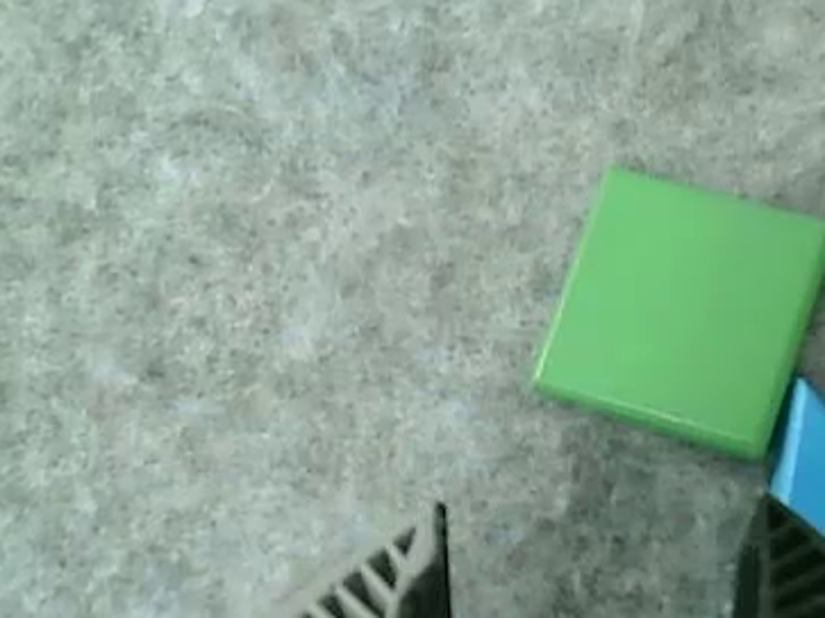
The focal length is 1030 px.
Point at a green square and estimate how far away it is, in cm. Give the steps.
Position in the image: (694, 282)
Opposite edges: (647, 424), (721, 195)
Size in the image = √((721 - 647)² + (424 - 195)²) = 241 px
True size ≈ 3.2 cm
Distance = focal length × true size / size in the image = 1030 × 3.2 / 241 = 13.7 cm
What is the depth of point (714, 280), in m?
0.136
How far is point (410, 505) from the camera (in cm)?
14.2
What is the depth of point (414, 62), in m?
0.155
